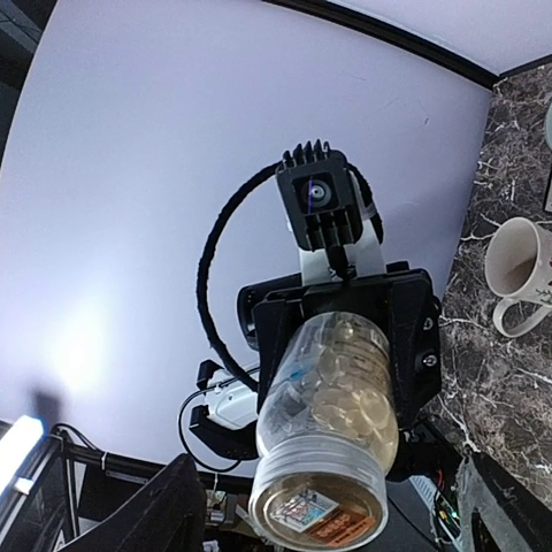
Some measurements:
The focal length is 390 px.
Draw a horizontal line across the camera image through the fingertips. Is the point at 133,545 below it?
Yes.
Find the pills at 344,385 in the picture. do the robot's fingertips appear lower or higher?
The robot's fingertips are lower in the picture.
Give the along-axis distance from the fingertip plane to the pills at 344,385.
I'd say 35 mm.
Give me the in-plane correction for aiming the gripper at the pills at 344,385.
It needs 4 mm to the right and 1 mm up.
